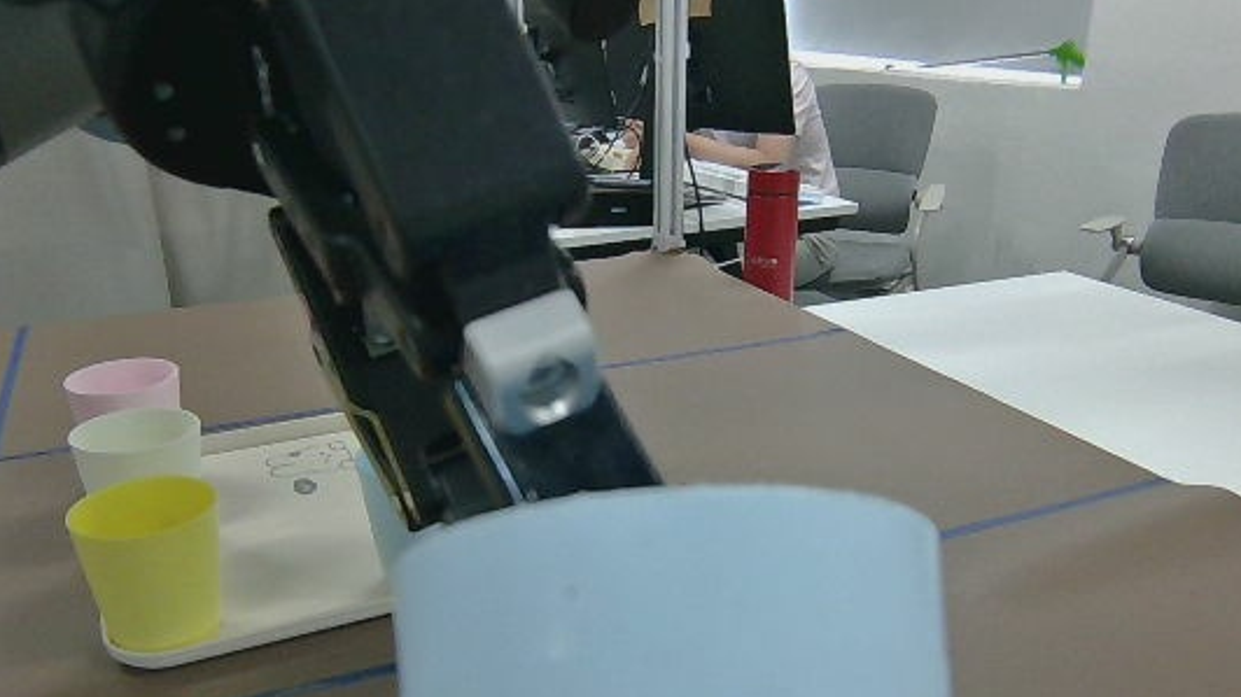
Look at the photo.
the cup located at (143,551) major axis length (cm)	10
